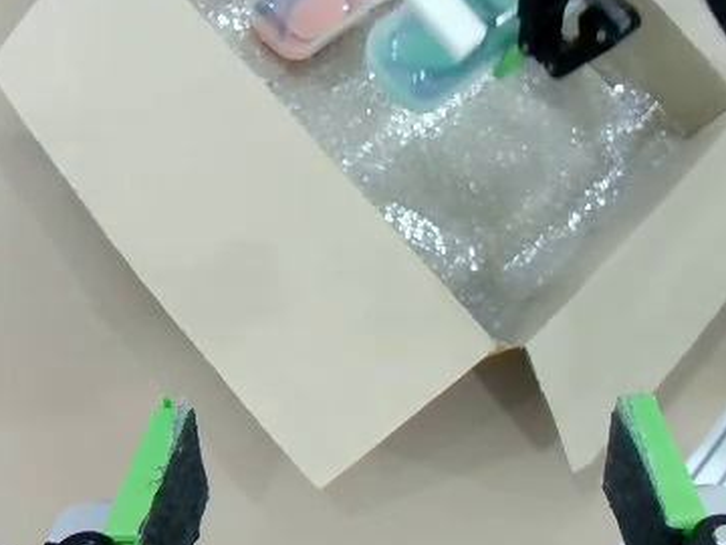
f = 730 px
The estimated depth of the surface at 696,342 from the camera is 0.50 m.
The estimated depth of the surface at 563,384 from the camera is 0.39 m.
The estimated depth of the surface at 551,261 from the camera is 0.47 m.
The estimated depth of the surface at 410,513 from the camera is 0.44 m.
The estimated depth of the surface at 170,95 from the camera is 0.39 m.
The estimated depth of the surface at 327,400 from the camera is 0.39 m.
